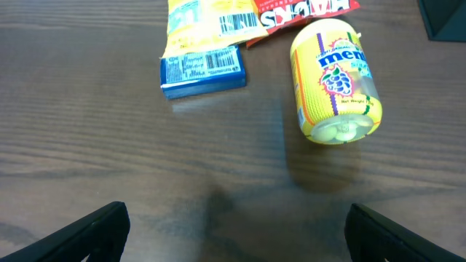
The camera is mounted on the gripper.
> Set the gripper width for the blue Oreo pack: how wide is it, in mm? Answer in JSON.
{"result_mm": 39}
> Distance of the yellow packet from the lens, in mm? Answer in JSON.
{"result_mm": 235}
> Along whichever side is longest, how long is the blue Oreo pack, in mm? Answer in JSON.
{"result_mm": 76}
